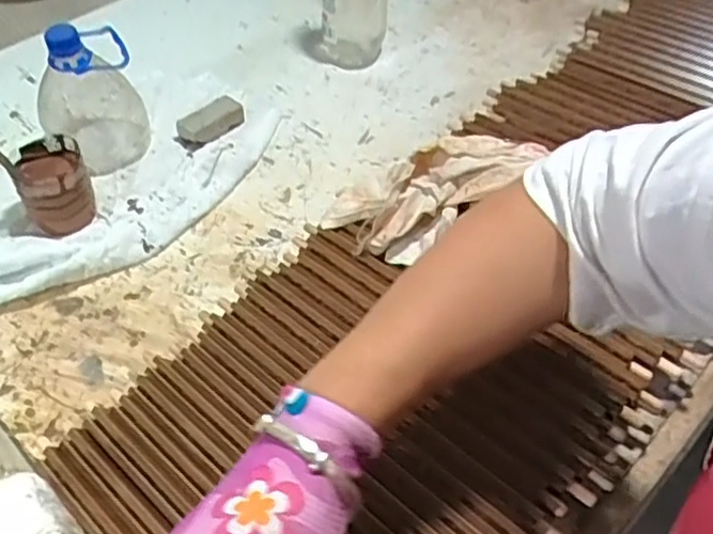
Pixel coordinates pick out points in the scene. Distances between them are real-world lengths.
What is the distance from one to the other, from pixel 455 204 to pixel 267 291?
16.2cm

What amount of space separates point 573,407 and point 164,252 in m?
0.37

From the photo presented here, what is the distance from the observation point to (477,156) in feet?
1.79

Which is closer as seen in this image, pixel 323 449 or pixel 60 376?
pixel 323 449

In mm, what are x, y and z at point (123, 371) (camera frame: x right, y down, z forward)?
(-184, 82, 529)

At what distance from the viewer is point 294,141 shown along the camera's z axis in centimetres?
72.6

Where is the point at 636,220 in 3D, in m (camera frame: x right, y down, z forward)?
(0.124, -0.021, 0.311)

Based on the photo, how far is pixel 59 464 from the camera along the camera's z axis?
0.42 m

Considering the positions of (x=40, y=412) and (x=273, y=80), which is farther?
(x=273, y=80)

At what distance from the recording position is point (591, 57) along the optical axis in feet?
2.45

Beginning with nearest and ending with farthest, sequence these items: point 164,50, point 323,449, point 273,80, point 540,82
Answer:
point 323,449 < point 540,82 < point 273,80 < point 164,50

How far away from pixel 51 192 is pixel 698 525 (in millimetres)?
535

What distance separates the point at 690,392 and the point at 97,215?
1.739ft

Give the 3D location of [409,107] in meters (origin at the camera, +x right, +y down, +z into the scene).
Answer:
(0.059, -0.178, 0.764)

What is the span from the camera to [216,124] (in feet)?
2.31

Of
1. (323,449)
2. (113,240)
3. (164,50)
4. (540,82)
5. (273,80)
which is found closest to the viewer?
(323,449)

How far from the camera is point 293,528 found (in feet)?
0.91

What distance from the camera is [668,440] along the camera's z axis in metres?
0.51

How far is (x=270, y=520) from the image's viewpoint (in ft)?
0.91

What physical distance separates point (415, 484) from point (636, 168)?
224 millimetres

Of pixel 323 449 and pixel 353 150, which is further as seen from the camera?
pixel 353 150

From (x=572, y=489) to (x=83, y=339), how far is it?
38.4 centimetres

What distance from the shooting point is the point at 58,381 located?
1.701ft
